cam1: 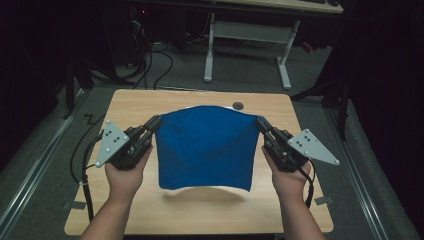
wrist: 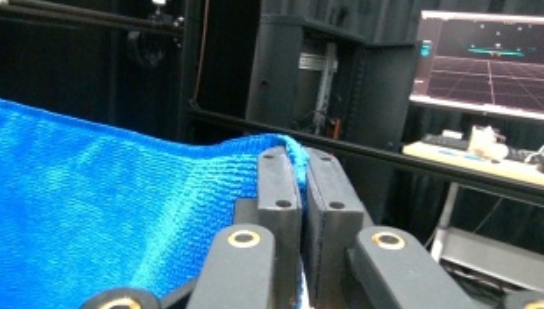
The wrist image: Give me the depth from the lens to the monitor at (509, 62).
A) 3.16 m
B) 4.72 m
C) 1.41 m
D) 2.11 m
C)
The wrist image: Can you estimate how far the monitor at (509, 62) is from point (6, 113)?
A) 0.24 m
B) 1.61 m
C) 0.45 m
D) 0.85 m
B)
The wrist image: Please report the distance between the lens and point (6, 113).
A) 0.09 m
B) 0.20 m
B)
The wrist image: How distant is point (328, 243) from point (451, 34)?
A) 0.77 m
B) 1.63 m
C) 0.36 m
B)
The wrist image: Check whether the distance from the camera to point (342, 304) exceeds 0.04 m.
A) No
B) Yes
B)
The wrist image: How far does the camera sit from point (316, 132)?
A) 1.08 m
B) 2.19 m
B)
